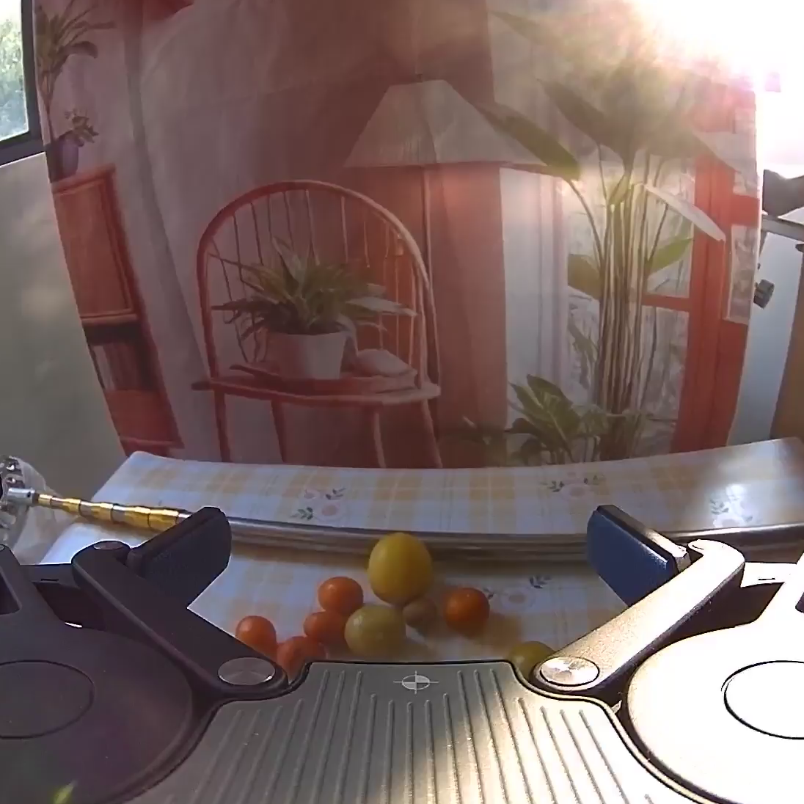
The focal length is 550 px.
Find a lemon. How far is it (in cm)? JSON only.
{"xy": [399, 560], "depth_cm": 43.7}
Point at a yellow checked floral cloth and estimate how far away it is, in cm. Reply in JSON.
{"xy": [762, 483], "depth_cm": 52.4}
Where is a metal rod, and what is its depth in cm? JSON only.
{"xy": [249, 533], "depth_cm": 52.4}
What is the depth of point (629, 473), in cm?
58.9
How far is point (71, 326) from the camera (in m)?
1.144
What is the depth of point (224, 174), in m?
0.796
